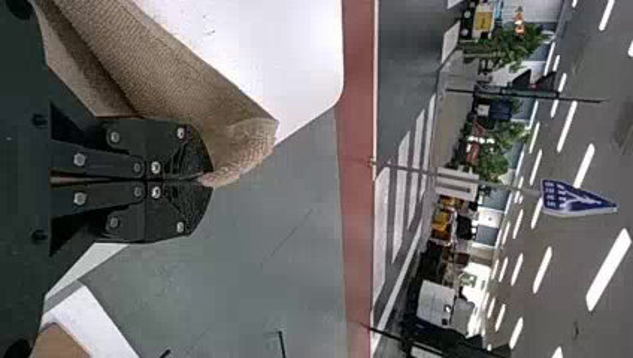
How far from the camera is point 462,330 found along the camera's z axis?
8.215 metres

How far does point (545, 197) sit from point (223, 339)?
263.0 cm

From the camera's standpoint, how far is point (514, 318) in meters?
8.758

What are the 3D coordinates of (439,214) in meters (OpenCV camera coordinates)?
(3.218, 0.992, 8.810)

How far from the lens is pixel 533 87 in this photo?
218.28 inches

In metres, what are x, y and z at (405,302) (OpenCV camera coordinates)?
(2.158, 3.204, 8.310)

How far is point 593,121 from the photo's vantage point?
227.70 inches

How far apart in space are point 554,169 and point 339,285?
7390 mm

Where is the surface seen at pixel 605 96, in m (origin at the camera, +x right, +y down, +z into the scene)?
(4.832, -1.389, 5.468)

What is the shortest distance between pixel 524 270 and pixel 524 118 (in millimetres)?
6838

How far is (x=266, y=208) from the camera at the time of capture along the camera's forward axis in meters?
1.844

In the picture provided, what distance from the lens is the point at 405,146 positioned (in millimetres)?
4797

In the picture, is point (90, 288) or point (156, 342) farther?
point (156, 342)

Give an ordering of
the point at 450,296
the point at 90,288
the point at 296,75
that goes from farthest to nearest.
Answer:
the point at 450,296
the point at 90,288
the point at 296,75

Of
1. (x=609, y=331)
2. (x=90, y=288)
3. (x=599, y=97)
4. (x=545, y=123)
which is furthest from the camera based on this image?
(x=545, y=123)

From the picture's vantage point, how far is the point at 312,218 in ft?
7.939

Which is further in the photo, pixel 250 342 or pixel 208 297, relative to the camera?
pixel 250 342

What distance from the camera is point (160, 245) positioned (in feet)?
4.065

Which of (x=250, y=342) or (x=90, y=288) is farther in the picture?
(x=250, y=342)

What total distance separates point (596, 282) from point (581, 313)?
2.161 feet

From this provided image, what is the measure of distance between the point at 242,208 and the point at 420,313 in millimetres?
7722

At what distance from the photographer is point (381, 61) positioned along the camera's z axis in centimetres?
316.7

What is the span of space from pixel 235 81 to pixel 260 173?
4.700 feet
